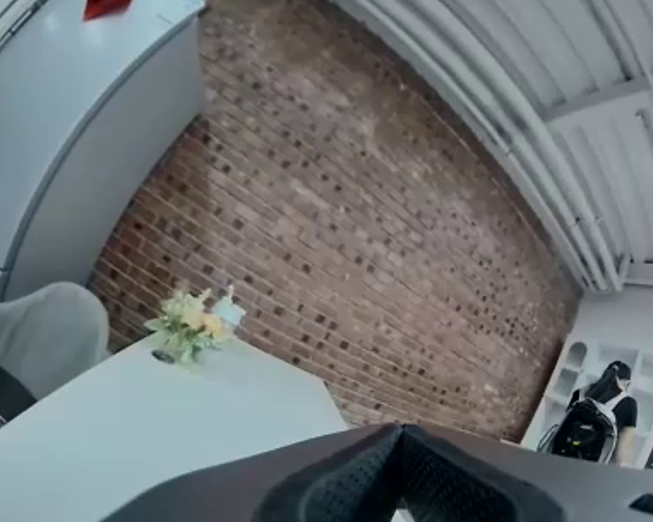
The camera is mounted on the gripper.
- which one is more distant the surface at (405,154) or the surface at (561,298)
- the surface at (561,298)
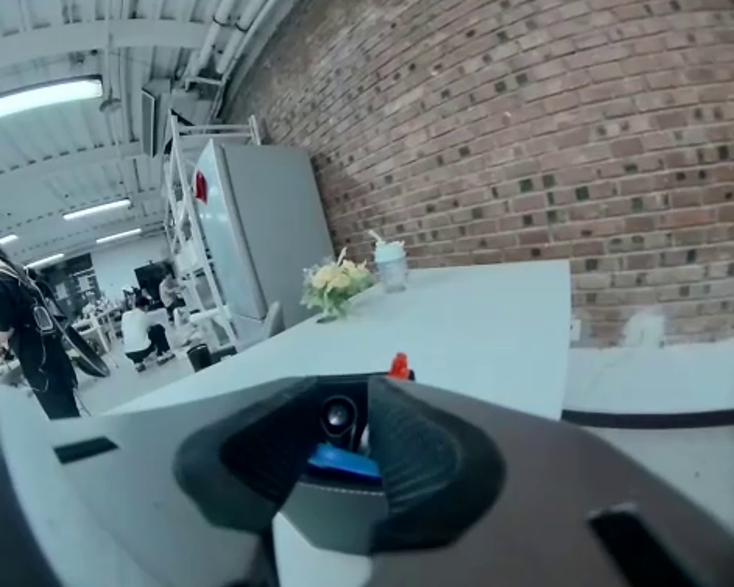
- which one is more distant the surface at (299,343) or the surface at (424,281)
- the surface at (424,281)
